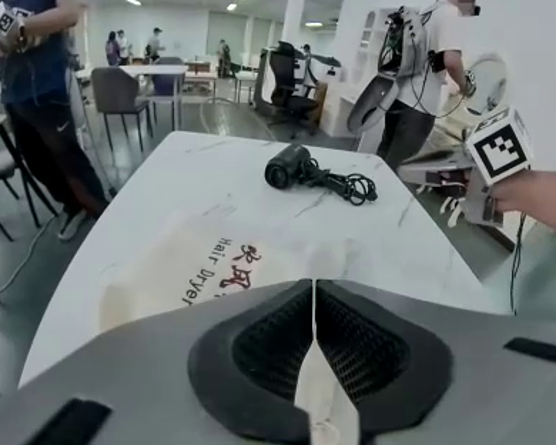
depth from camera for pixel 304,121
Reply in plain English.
Somewhere near 10.2 ft.
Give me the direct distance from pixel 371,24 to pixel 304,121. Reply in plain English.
That's roughly 5.8 ft.
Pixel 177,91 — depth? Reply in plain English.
It's roughly 6.1 ft from the lens.
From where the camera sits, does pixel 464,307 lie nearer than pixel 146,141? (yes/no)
Yes
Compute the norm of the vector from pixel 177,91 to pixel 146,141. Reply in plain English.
Straight line: 2.1 ft.
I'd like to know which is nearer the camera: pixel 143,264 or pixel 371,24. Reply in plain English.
Pixel 143,264 is nearer the lens.
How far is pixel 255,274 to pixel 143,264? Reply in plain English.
Straight line: 0.4 ft.
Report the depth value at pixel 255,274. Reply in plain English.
The camera is 0.8 ft from pixel 255,274.
